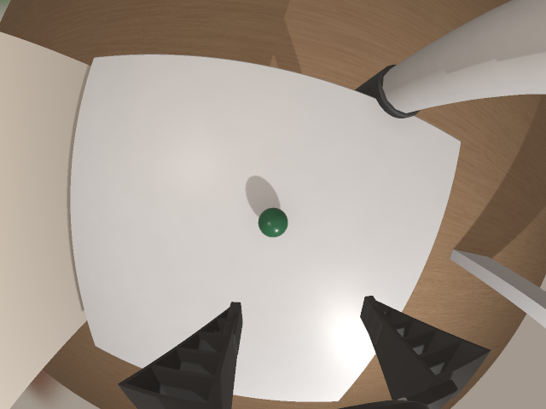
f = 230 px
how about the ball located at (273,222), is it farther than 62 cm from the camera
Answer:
No
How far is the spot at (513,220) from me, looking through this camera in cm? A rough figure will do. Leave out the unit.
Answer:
126
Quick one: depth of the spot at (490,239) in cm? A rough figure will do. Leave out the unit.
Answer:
129
